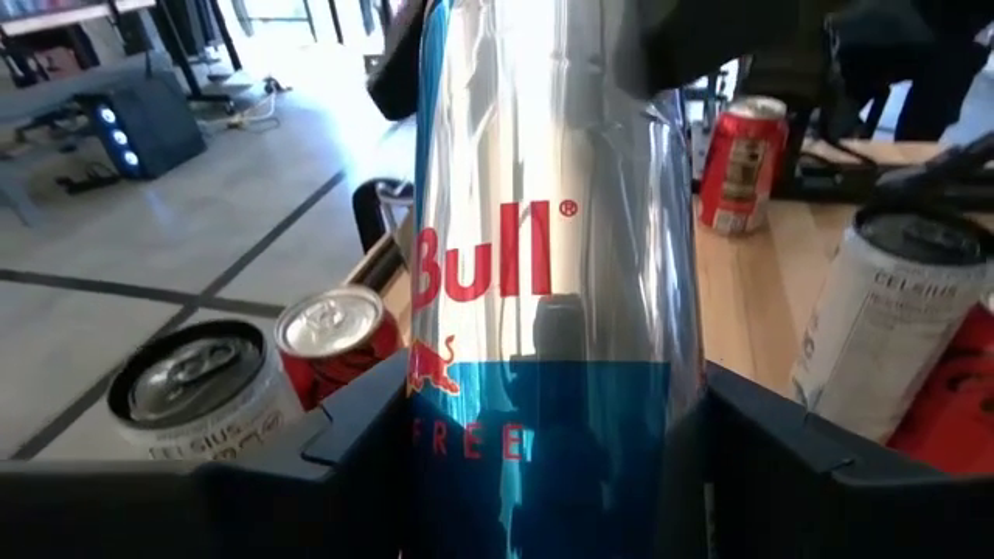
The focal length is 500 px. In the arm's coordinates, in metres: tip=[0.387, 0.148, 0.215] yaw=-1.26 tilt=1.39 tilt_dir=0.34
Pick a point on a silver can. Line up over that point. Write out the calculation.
Silver can: pixel (202, 398)
Where the gripper would land: (548, 371)
Gap right in the picture: about -0.119 m
Gap up in the picture: about 0.044 m (as if seen from straight overhead; perspective puts the point's pixel below the landing spot)
Picture right, in the arm's axes = (cos(yaw), sin(yaw)) = (cos(-1.26), sin(-1.26)) = (0.306, -0.952)
Picture up, in the arm's axes = (-sin(yaw), cos(yaw)) = (0.952, 0.306)
Move = gap right * picture right + gap up * picture up = -0.119 * (0.306, -0.952) + 0.044 * (0.952, 0.306) = (0.005, 0.127) m
Target = tip + move = (0.387, 0.148) + (0.005, 0.127) = (0.392, 0.275) m
Length of the move = sqrt(0.005^2 + 0.127^2) = 0.127 m
Lined up to begin with (within 0.02 m)? 0.127 >= 0.02, so no
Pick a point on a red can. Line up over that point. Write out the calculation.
Red can: pixel (750, 129)
Where the gripper would land: (548, 371)
Gap right in the picture: about 0.199 m
Gap up in the picture: about 0.362 m
Picture right, in the arm's axes = (cos(yaw), sin(yaw)) = (cos(-1.26), sin(-1.26)) = (0.306, -0.952)
Picture up, in the arm's axes = (-sin(yaw), cos(yaw)) = (0.952, 0.306)
Move = gap right * picture right + gap up * picture up = 0.199 * (0.306, -0.952) + 0.362 * (0.952, 0.306) = (0.406, -0.079) m
Target = tip + move = (0.387, 0.148) + (0.406, -0.079) = (0.793, 0.069) m
Length of the move = sqrt(0.406^2 + (-0.079)^2) = 0.414 m
Lined up to begin with (within 0.02 m)? 0.414 >= 0.02, so no
